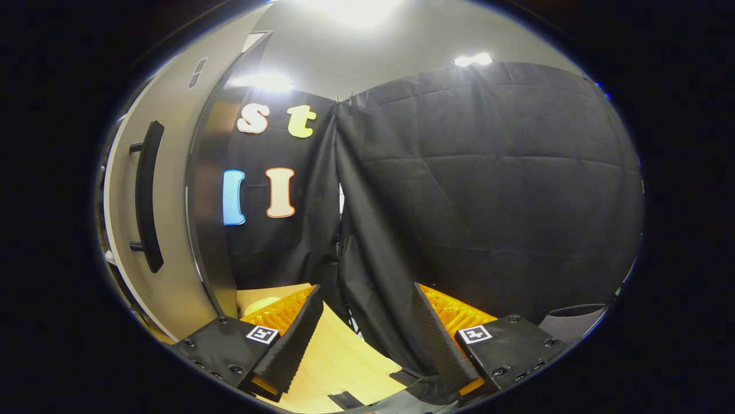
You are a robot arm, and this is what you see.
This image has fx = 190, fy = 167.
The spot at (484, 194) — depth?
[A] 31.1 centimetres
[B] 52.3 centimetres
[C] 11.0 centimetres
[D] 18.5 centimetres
B

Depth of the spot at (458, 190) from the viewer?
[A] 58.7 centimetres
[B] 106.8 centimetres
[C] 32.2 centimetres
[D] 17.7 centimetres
A

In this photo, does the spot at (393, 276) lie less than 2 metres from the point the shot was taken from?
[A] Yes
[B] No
A

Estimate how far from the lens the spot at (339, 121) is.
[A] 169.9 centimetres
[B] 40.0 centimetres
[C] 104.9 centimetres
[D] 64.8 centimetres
C

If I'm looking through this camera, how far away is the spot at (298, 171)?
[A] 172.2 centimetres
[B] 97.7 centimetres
B

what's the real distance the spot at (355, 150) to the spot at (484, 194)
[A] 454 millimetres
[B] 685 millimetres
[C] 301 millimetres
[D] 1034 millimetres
B

